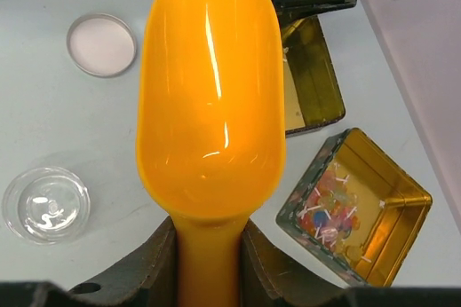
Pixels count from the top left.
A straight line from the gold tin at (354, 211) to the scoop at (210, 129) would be 42.7 centimeters long.
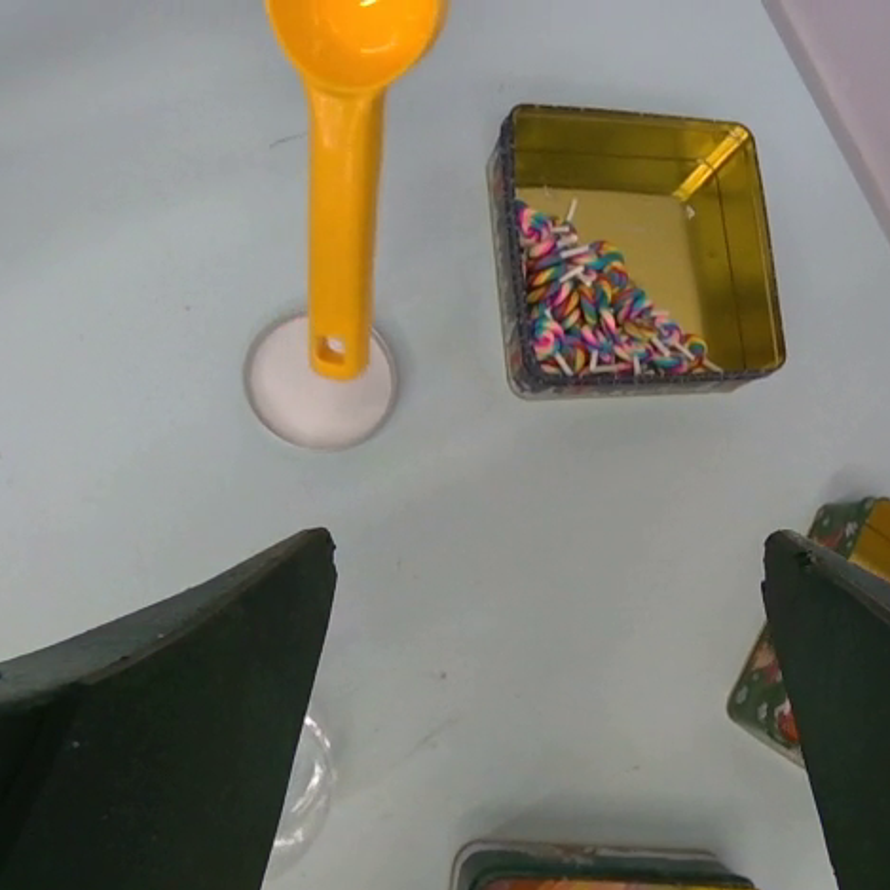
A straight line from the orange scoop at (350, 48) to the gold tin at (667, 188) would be 32.9 centimeters long.
